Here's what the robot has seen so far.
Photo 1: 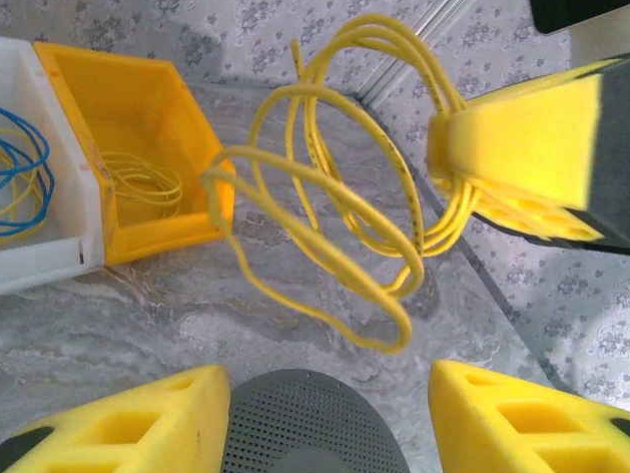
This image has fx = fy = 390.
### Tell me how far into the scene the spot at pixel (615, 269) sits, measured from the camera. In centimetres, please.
The depth is 64cm.

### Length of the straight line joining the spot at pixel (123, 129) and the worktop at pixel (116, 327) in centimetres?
Looks like 21cm.

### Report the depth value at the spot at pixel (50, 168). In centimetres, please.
It's roughly 30cm from the lens.

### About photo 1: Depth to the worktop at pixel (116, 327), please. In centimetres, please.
Roughly 31cm from the viewpoint.

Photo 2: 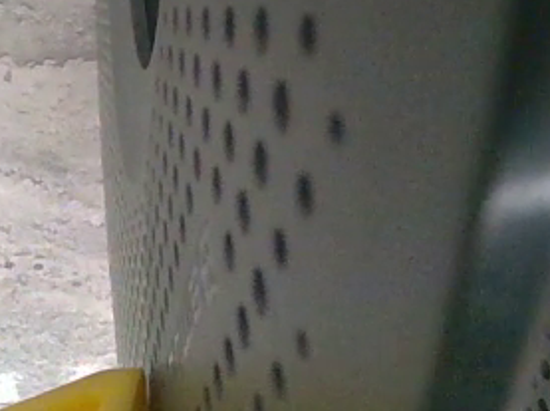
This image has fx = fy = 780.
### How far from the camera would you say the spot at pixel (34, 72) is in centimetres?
It's about 20cm away.

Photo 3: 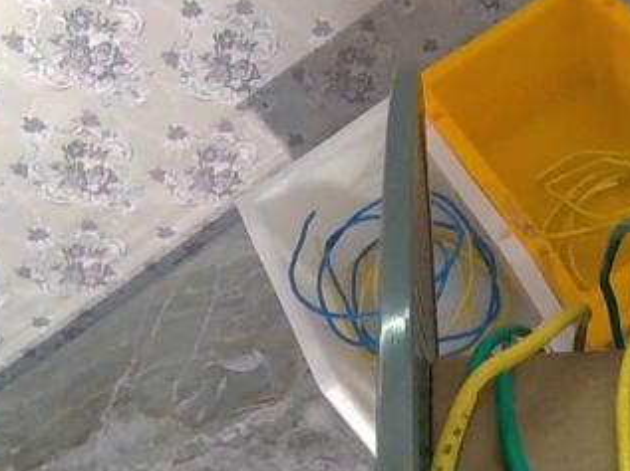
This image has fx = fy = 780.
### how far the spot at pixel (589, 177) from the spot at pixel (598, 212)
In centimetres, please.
About 2cm, straight-line.

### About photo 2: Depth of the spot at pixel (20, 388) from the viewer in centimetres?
23cm or so.

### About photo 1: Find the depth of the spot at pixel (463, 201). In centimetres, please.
It's roughly 12cm from the lens.

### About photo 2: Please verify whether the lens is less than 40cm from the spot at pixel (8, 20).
yes

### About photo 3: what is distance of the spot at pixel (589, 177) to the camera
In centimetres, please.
Approximately 44cm.

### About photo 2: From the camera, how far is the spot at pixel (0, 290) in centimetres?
Close to 22cm.

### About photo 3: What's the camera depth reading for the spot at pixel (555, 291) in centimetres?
It's about 37cm away.

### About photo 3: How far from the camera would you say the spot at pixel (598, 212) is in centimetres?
About 43cm.

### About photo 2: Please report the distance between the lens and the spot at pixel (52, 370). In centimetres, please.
Maybe 23cm.

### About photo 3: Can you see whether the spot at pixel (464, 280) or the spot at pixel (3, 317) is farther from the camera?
The spot at pixel (3, 317), I'd say.

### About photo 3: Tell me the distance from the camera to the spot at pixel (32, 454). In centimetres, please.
56cm or so.

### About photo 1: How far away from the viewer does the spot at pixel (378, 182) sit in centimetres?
About 67cm.

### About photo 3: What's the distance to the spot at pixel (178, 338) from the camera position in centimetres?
Close to 55cm.

